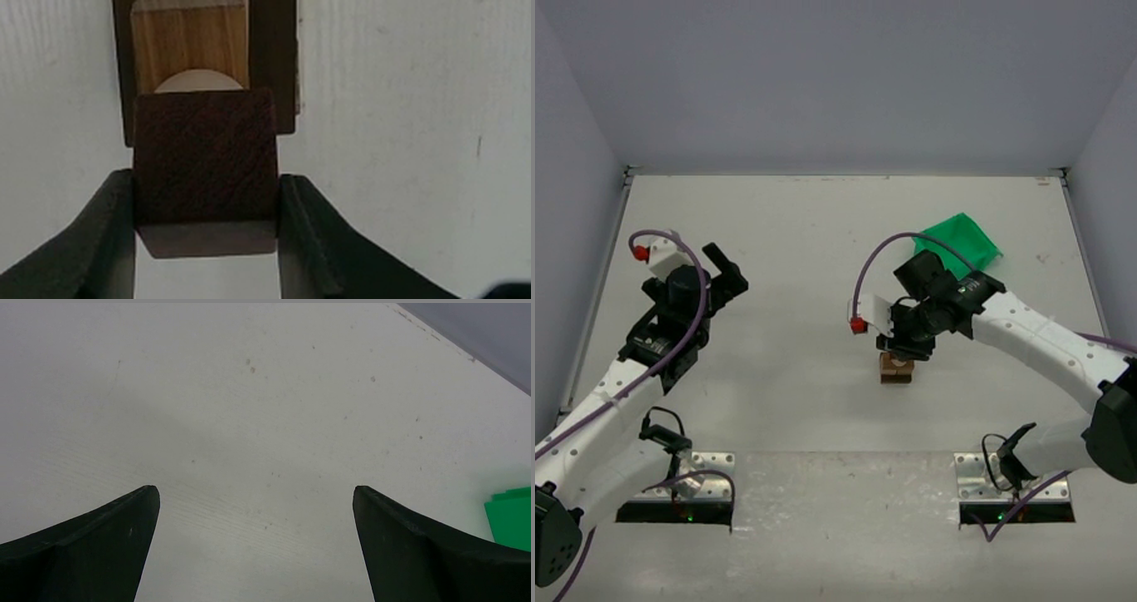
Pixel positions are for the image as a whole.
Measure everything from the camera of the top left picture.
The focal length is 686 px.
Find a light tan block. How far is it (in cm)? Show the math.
Pixel: (191, 21)
Endpoints: (132, 32), (248, 27)
Span in the image = sqrt((248 - 132)^2 + (32 - 27)^2) = 116 px
True span: about 3.0 cm
Distance = focal length * true span / span in the image = 686 * 3.0 / 116 = 17.7 cm
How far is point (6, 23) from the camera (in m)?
0.246
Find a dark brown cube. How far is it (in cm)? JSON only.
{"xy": [205, 153], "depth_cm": 14.1}
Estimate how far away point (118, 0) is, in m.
0.217
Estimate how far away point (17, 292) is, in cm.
8.2
